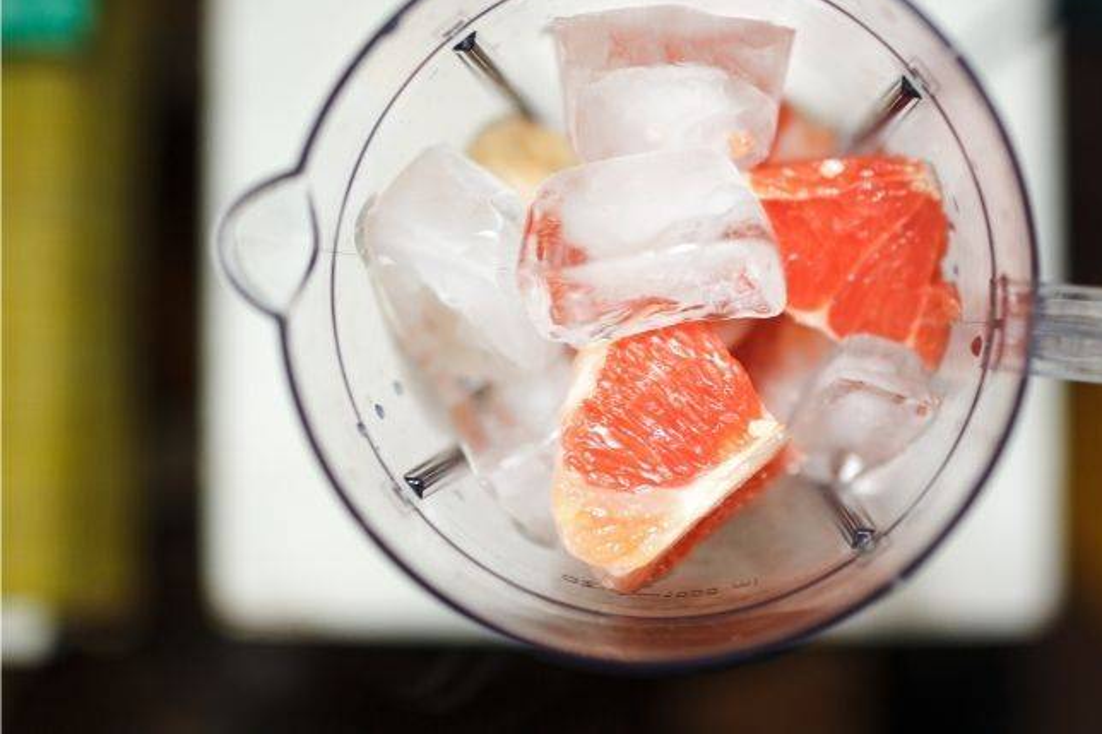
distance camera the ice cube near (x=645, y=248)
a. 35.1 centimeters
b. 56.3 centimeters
a. 35.1 centimeters
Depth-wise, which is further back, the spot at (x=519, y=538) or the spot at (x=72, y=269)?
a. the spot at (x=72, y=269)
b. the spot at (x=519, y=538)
a. the spot at (x=72, y=269)
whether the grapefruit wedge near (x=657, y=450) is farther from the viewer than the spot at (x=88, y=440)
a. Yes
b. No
b. No
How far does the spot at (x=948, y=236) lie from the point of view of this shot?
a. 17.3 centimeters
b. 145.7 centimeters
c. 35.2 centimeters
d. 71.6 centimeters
c. 35.2 centimeters
